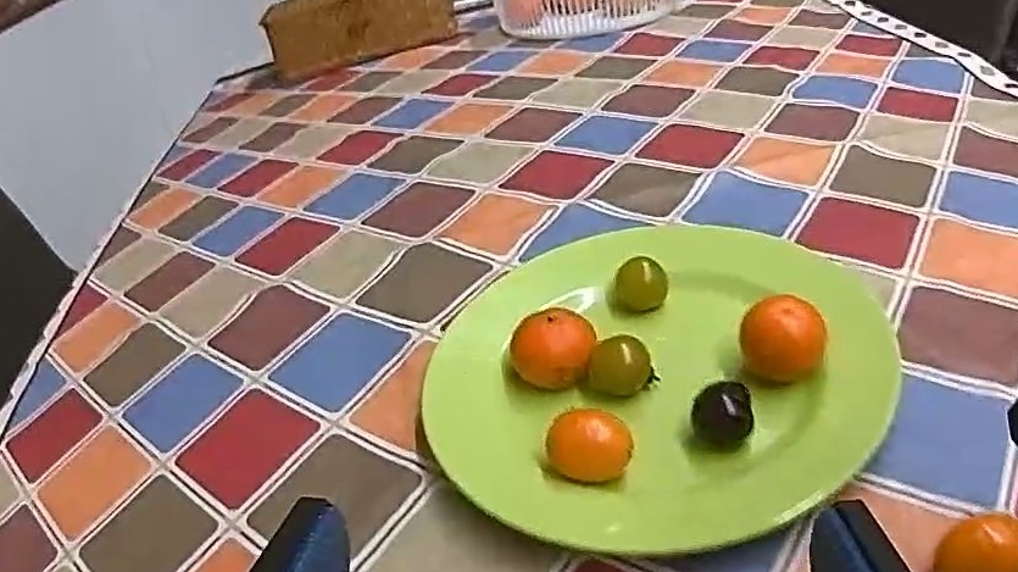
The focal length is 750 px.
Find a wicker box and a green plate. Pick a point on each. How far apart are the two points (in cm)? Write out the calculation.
Wicker box: pixel (394, 10), depth ≈ 90.6 cm
Green plate: pixel (685, 494), depth ≈ 28.5 cm
Offset across the image ≈ 54.7 cm
Depth offset = 90.6 − 28.5 = 62.1 cm
Distance = √(offset across the image² + depth offset²) = √(54.7² + 62.1²) = 82.8 cm
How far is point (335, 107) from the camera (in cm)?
78.8
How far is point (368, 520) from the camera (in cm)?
31.2
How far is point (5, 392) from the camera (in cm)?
80.5
